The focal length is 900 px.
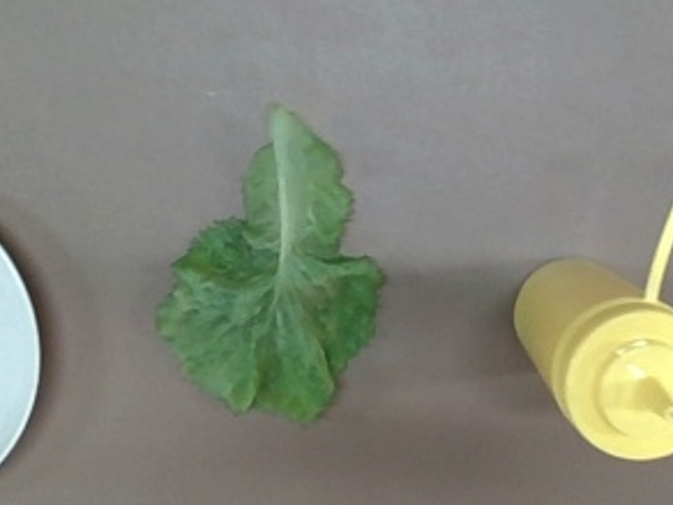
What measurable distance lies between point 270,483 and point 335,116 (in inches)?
8.61

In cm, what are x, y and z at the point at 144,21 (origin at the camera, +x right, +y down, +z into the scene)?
(-10.5, -12.6, 50.4)

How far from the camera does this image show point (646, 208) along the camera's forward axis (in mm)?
494

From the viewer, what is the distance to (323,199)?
49.4cm

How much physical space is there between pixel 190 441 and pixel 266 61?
225 mm

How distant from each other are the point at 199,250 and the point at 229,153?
57 mm

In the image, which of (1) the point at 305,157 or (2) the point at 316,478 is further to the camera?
(2) the point at 316,478

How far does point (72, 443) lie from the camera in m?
0.536

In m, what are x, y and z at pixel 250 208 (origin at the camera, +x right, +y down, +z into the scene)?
(-0.048, -0.024, 0.507)

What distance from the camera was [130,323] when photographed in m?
0.525

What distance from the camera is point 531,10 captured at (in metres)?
0.487

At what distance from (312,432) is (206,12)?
24.5cm

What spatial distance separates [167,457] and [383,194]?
0.203 meters

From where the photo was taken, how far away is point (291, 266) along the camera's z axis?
49.7cm

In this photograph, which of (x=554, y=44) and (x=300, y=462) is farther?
(x=300, y=462)

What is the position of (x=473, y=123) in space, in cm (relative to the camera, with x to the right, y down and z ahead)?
(7.6, -7.1, 49.7)

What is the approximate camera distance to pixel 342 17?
1.627 feet

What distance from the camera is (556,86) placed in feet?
1.611

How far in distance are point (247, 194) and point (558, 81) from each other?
0.600ft

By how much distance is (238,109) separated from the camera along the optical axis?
0.506 m
